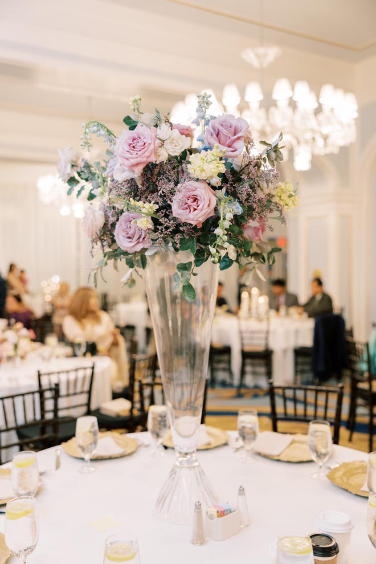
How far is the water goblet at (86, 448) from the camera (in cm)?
201.0
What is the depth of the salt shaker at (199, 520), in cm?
150.2
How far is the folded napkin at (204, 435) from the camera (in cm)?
232.6
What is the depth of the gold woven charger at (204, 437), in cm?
236.9
